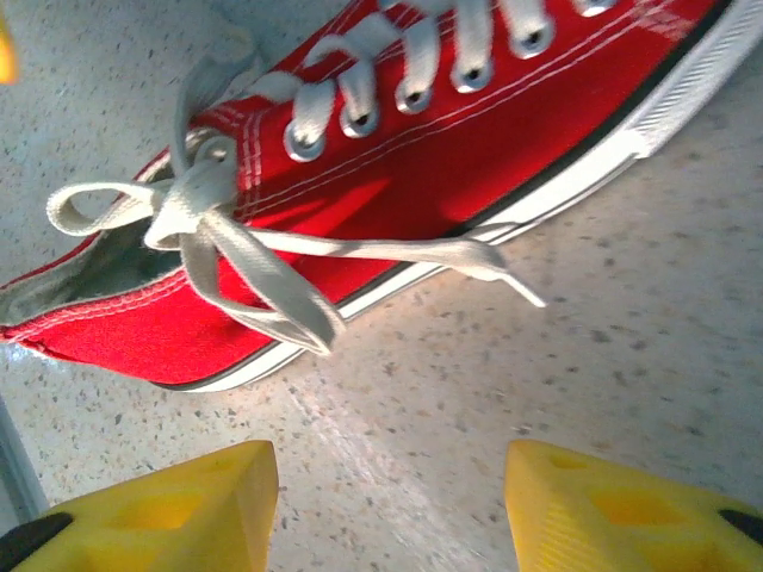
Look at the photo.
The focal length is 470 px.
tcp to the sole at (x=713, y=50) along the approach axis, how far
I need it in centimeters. Approximately 4.7 cm.
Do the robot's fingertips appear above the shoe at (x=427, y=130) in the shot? No.
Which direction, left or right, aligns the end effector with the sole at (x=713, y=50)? Right.
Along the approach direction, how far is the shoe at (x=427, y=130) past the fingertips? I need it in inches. Approximately 2.2 in.
